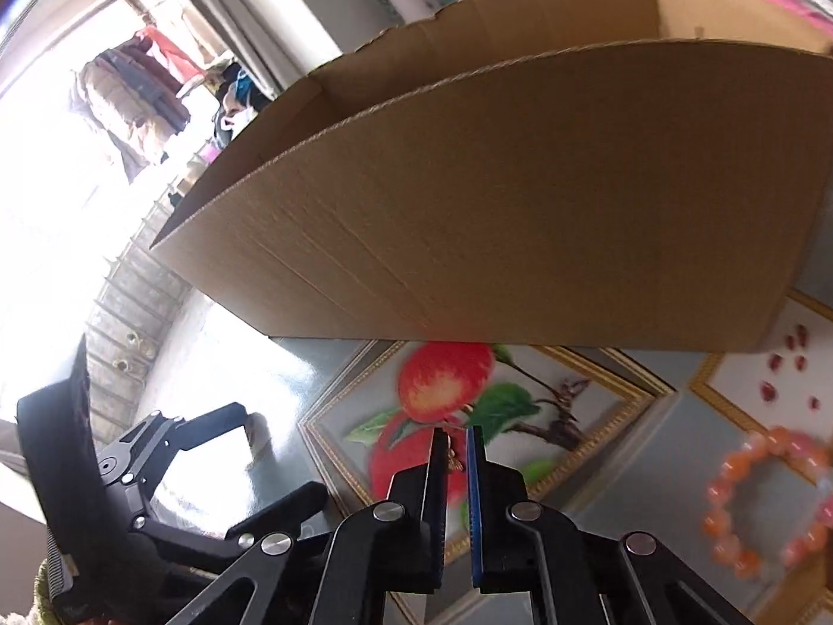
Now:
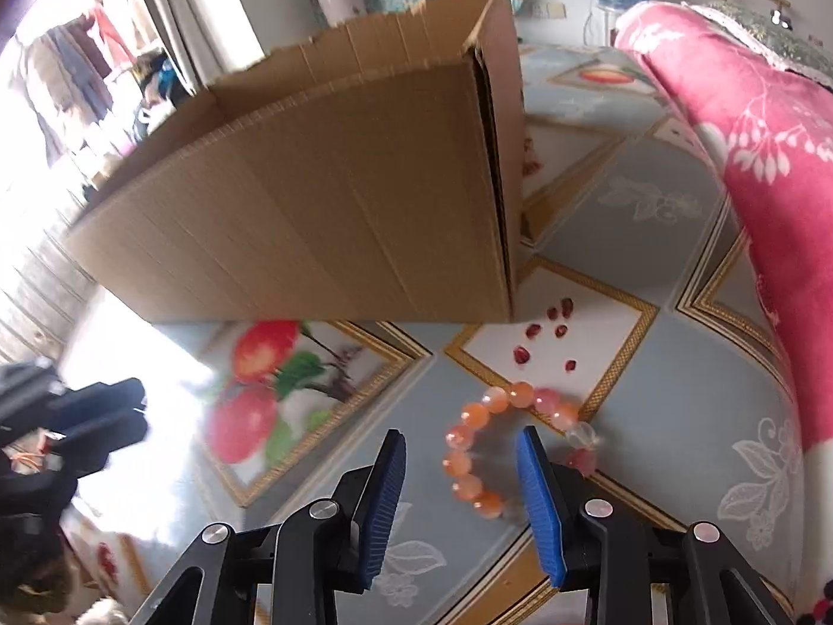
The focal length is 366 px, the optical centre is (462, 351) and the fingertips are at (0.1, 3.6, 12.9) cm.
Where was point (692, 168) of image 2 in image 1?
out of view
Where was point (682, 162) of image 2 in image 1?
out of view
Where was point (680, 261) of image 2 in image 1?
out of view
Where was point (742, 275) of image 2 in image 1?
out of view
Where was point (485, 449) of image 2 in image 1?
[743, 504]
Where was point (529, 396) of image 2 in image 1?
[784, 442]
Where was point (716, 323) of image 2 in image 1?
out of view
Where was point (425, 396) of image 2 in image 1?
[672, 443]
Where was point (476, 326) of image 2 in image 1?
[719, 356]
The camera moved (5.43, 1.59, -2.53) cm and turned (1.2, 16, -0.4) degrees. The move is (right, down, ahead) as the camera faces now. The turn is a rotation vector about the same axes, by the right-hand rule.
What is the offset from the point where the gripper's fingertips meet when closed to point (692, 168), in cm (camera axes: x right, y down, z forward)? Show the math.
In image 1: out of view, so can't triangulate
Depth by eye ≈ 17.5 cm
Right of the camera ≈ 14.4 cm
Down from the camera ≈ -11.5 cm
From the fingertips = (right, down, depth) - fingertips = (14.4, -11.5, 17.5) - (0.1, 3.6, 12.9) = (14.3, -15.1, 4.6) cm
Would closing now pinch that exact spot? no
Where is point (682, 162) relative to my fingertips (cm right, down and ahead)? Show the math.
In image 1: out of view, so can't triangulate
Depth by eye ≈ 17.9 cm
Right of the camera ≈ 14.0 cm
Down from the camera ≈ -12.0 cm
From the fingertips = (right, down, depth) - fingertips = (14.0, -12.0, 17.9) - (0.1, 3.6, 12.9) = (13.9, -15.6, 5.0) cm
Would closing now pinch that exact spot? no
